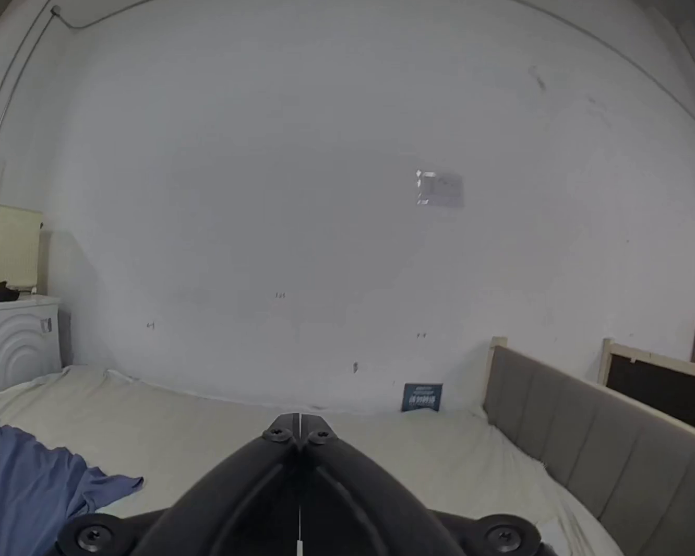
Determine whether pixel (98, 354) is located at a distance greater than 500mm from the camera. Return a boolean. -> true
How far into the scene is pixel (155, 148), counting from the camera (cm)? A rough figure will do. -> That's 122cm.
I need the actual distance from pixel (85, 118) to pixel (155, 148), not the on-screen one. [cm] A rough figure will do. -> Somewhere around 77cm.
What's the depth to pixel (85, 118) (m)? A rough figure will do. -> Close to 1.21m.
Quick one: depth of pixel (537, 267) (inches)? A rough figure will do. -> Depth: 50in.
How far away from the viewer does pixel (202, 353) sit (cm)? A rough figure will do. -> Roughly 121cm.
